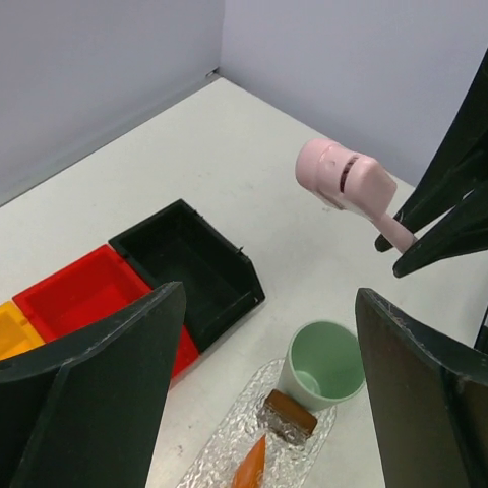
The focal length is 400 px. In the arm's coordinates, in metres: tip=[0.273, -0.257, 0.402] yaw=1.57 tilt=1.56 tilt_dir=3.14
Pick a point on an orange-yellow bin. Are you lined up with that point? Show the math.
Orange-yellow bin: at (2, 334)
Spot straight below the gripper: (210, 472)
Gap right in the image: about -0.250 m
Gap up in the image: about 0.116 m
Image right, in the arm's axes = (cos(yaw), sin(yaw)) = (cos(1.57), sin(1.57)) = (0.001, 1.000)
Image up, in the arm's axes = (-sin(yaw), cos(yaw)) = (-1.000, 0.001)
Move = gap right * image right + gap up * image up = -0.250 * (0.001, 1.000) + 0.116 * (-1.000, 0.001) = (-0.116, -0.250) m
Goal = tip + move = (0.273, -0.257) + (-0.116, -0.250) = (0.157, -0.507) m
Distance to move = sqrt((-0.116)^2 + (-0.250)^2) = 0.276 m
Lined up (within 0.02 m)? 0.276 >= 0.02, so no
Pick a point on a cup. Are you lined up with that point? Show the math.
Cup: at (322, 373)
Spot straight below the gripper: (210, 472)
Gap right in the image: about 0.127 m
Gap up in the image: about 0.115 m
Image right, in the arm's axes = (cos(yaw), sin(yaw)) = (cos(1.57), sin(1.57)) = (0.001, 1.000)
Image up, in the arm's axes = (-sin(yaw), cos(yaw)) = (-1.000, 0.001)
Move = gap right * image right + gap up * image up = 0.127 * (0.001, 1.000) + 0.115 * (-1.000, 0.001) = (-0.115, 0.127) m
Goal = tip + move = (0.273, -0.257) + (-0.115, 0.127) = (0.158, -0.130) m
Distance to move = sqrt((-0.115)^2 + 0.127^2) = 0.171 m
Lined up (within 0.02 m)? 0.171 >= 0.02, so no
